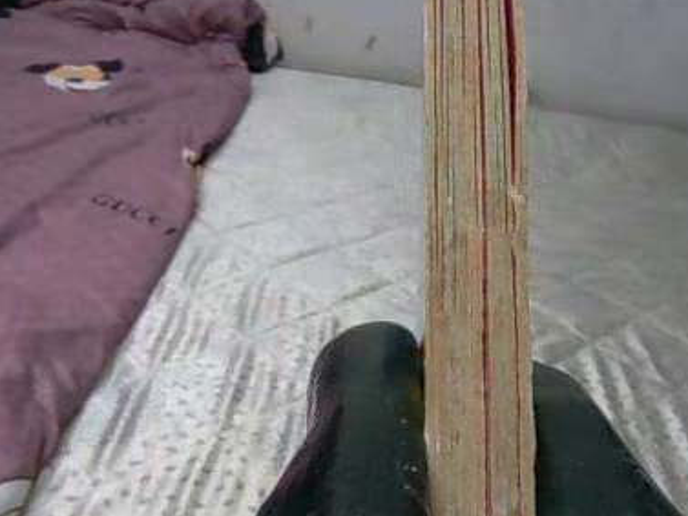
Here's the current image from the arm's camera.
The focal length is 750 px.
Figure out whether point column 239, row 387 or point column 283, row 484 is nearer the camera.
Point column 283, row 484 is closest.
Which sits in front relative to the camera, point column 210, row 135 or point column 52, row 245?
Point column 52, row 245 is the nearer one.
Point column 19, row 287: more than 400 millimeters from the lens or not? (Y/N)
Y
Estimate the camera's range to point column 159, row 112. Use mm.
Point column 159, row 112 sits about 1053 millimeters away.
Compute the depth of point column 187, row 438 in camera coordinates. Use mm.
About 563 millimeters.
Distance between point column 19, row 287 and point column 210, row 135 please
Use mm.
My estimate is 423 millimeters.
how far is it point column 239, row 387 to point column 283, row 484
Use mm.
Straight line: 562 millimeters.
